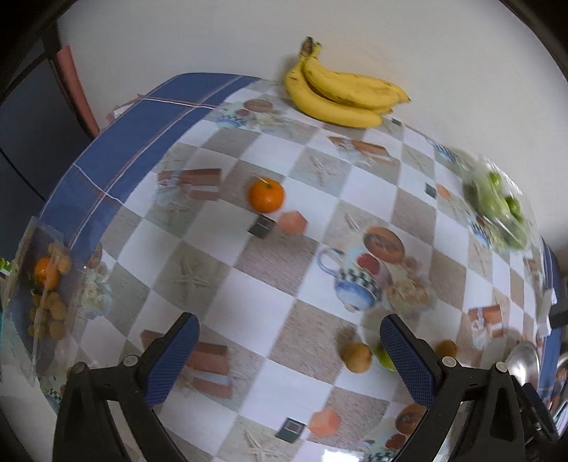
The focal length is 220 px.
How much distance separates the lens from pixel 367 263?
0.22 meters

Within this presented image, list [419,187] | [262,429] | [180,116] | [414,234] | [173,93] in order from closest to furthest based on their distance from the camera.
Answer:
[262,429]
[414,234]
[419,187]
[180,116]
[173,93]

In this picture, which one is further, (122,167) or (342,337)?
(122,167)

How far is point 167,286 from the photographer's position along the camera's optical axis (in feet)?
0.63

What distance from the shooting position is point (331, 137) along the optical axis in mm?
287

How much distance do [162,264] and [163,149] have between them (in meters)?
0.19

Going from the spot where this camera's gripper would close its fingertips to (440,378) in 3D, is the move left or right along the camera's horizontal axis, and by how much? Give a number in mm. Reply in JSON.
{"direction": "right", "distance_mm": 56}

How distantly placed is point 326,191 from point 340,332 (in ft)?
0.51

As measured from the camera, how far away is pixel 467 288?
0.21 meters

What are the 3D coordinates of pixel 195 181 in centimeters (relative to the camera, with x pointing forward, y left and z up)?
(24.3, 11.3, 8.5)

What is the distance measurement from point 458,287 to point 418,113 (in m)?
0.32

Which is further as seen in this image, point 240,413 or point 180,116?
point 180,116

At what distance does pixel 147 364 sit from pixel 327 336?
15.8 centimetres

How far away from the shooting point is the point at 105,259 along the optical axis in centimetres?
19.6

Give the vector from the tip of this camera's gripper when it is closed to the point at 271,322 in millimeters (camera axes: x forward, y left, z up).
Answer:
(58, 15, -31)

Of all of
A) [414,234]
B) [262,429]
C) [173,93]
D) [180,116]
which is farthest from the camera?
[173,93]

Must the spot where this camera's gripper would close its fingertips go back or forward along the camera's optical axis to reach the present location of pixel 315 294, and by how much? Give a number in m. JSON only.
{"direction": "forward", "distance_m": 0.071}

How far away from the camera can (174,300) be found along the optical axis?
18.9 cm

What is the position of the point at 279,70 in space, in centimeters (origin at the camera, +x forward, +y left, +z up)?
(33.7, 1.6, 37.0)

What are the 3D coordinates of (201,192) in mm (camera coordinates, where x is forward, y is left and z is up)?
(237, 101, 68)

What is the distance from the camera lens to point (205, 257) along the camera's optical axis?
208 mm

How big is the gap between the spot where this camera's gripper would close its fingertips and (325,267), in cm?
9.1

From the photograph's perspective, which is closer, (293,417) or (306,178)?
(293,417)

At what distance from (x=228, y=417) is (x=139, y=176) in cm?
31.4

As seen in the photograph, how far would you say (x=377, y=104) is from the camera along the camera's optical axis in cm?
26.2

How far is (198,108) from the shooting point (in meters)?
0.31

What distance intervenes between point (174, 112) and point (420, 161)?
0.44 meters
